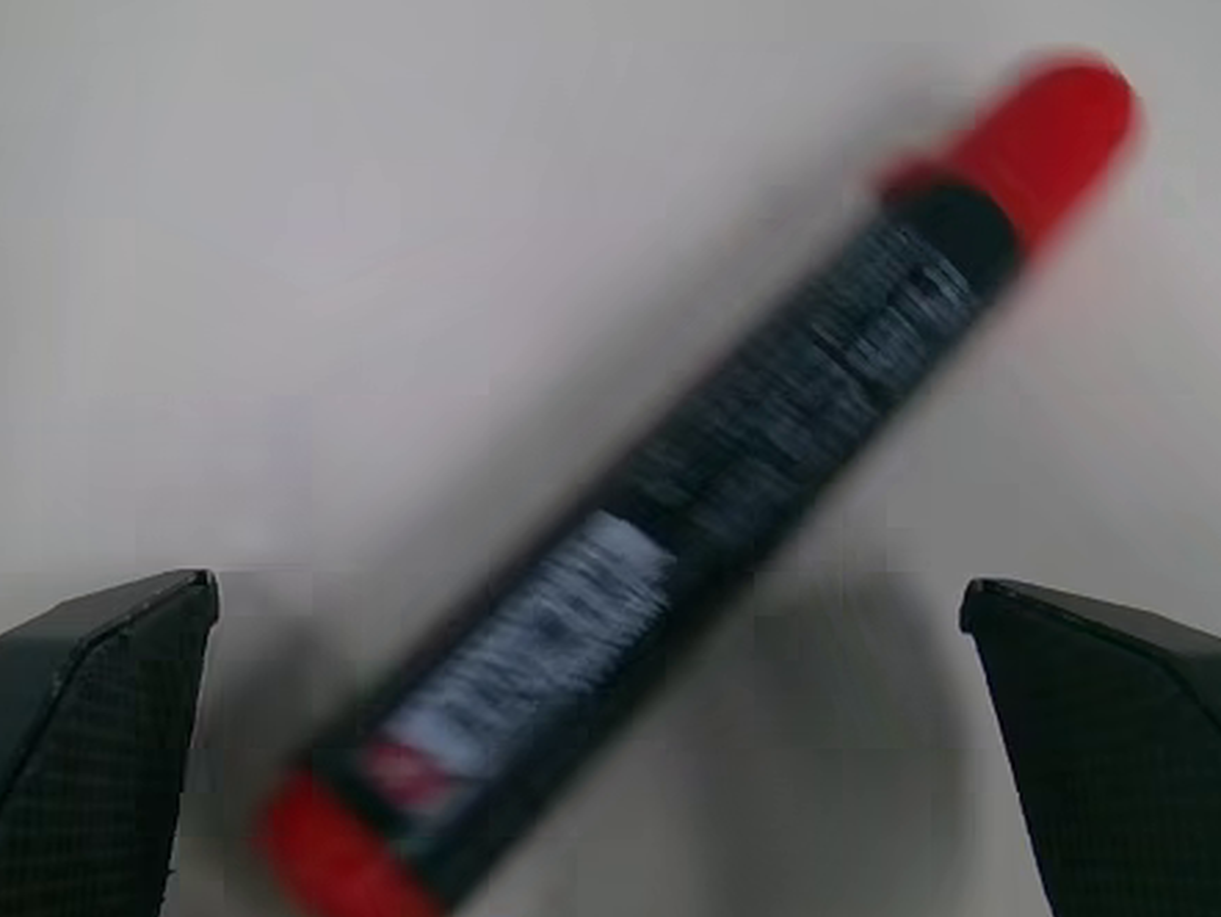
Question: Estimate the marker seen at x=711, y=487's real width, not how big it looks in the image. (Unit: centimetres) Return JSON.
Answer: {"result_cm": 1.7}

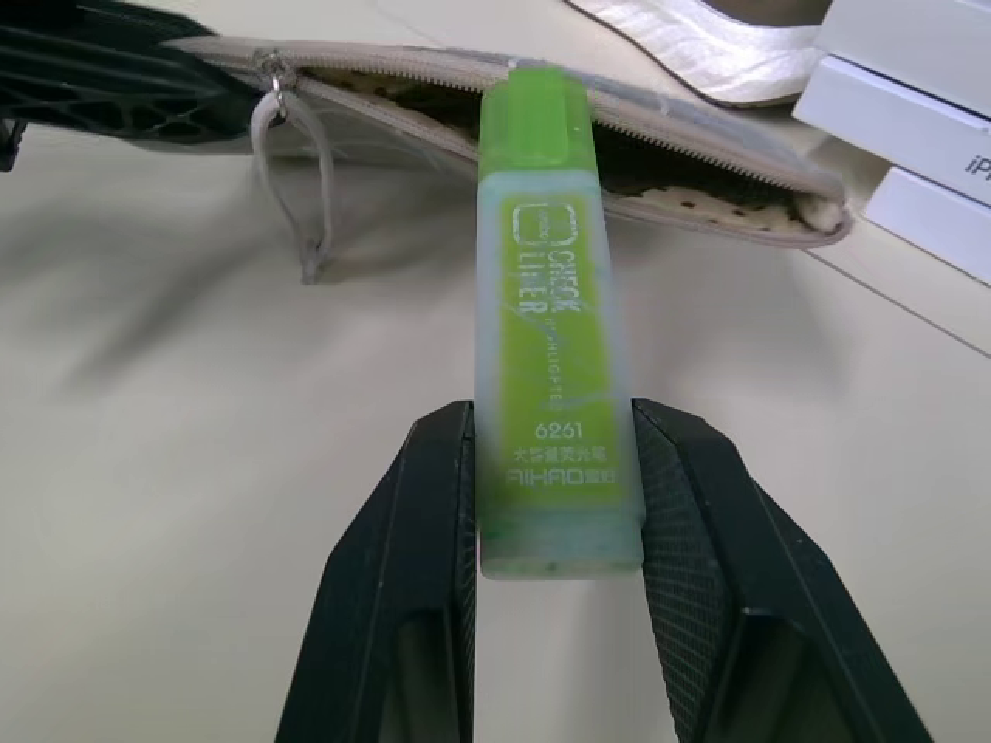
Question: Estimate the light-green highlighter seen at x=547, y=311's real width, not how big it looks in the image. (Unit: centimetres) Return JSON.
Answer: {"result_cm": 2.2}

